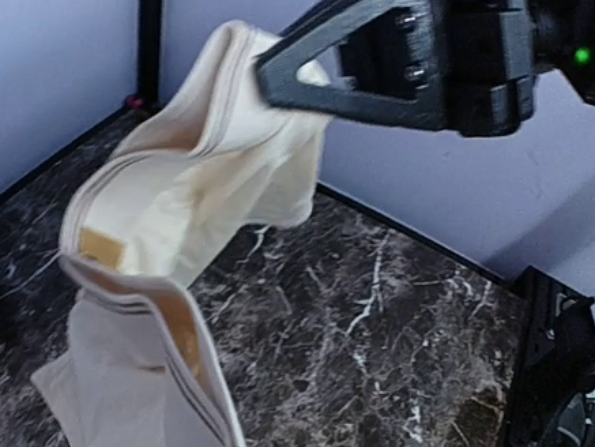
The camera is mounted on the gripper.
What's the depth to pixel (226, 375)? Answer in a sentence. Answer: Relative to the camera, pixel (226, 375) sits at a depth of 469 millimetres.
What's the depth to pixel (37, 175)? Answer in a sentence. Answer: Relative to the camera, pixel (37, 175) sits at a depth of 609 millimetres.
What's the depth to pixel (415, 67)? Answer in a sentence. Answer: Relative to the camera, pixel (415, 67) sits at a depth of 170 millimetres.
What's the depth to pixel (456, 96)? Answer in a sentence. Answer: Relative to the camera, pixel (456, 96) sits at a depth of 174 millimetres.
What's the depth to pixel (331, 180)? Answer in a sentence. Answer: Relative to the camera, pixel (331, 180) sits at a depth of 779 millimetres.
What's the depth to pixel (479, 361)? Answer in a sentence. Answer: Relative to the camera, pixel (479, 361) sits at a depth of 550 millimetres.
